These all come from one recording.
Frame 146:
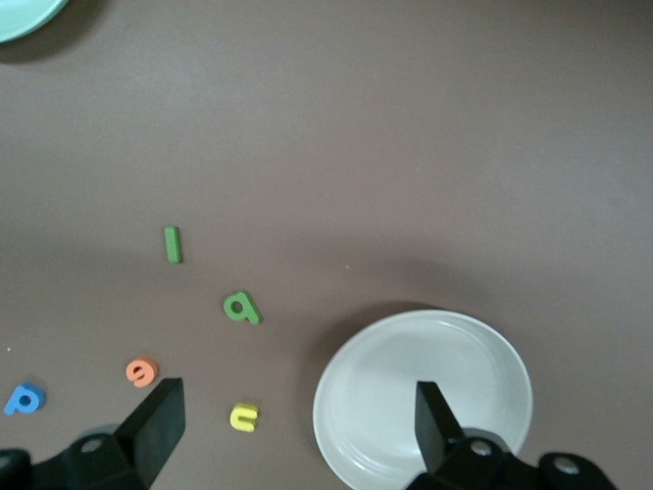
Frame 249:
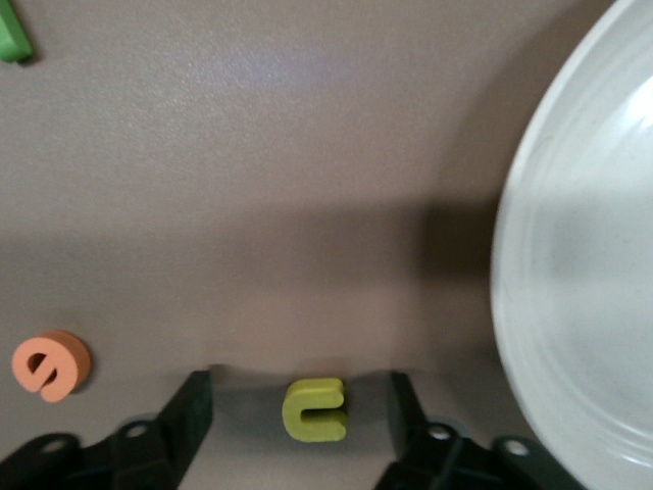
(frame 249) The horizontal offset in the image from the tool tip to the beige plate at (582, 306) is 10.0 cm to the right.
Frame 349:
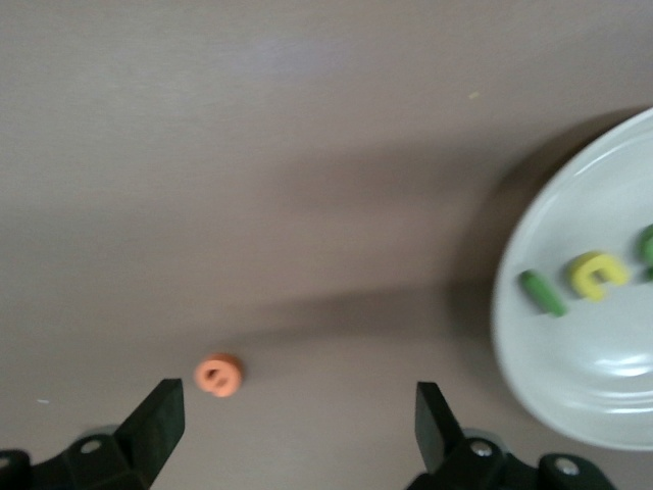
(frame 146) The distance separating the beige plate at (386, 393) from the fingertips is 23.2 cm.
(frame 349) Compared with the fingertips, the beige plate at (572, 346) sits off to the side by 15.6 cm to the right.
